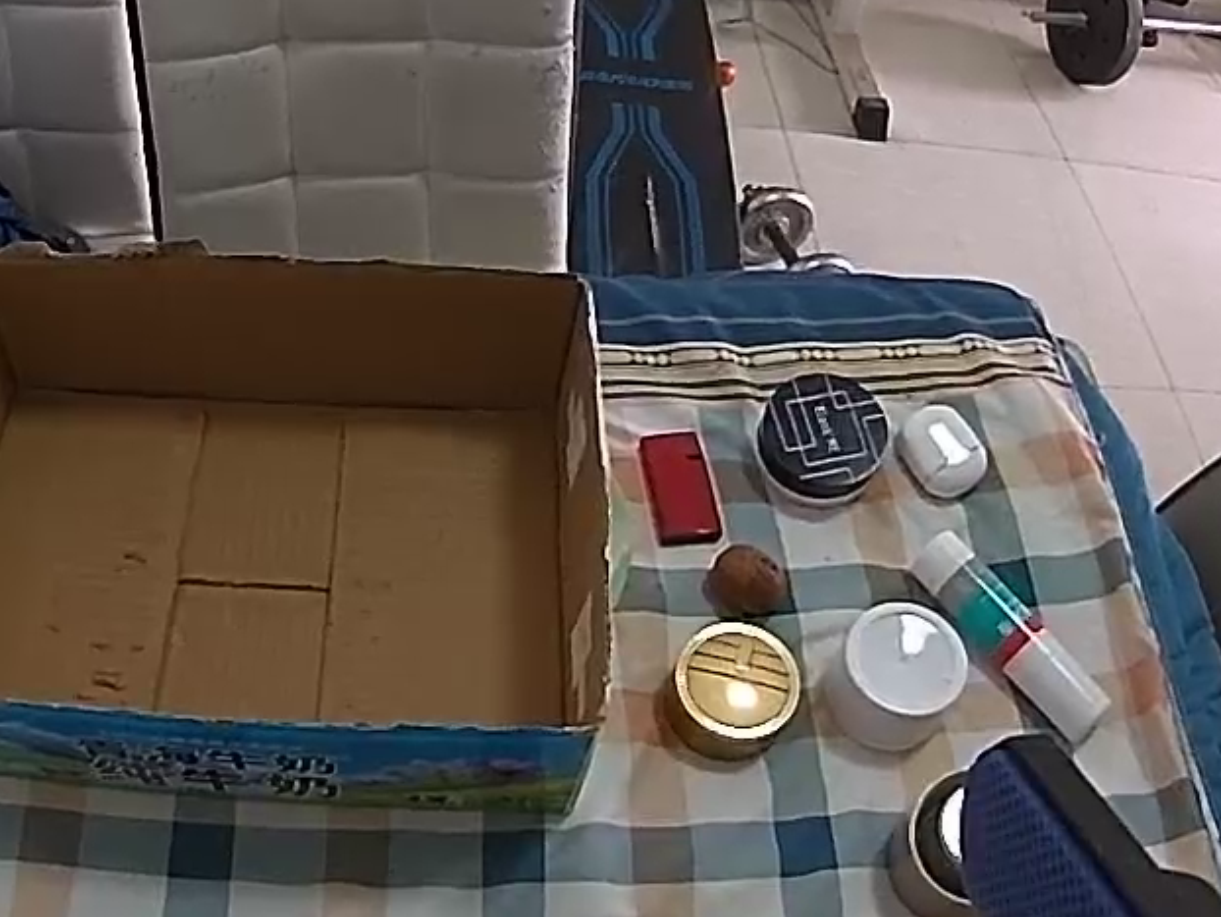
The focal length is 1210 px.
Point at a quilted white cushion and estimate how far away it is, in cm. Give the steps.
Pixel: (358, 42)
Opposite edges: (143, 56), (571, 71)
Size in the image = √((571 - 143)² + (71 - 56)²) = 428 px
True size ≈ 37.1 cm
Distance from the camera = focal length × true size / size in the image = 1210 × 37.1 / 428 = 104.9 cm
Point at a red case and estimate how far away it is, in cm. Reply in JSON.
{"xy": [686, 511], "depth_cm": 64.3}
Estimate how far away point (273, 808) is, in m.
0.528
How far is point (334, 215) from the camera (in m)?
1.121
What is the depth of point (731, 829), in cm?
52.9
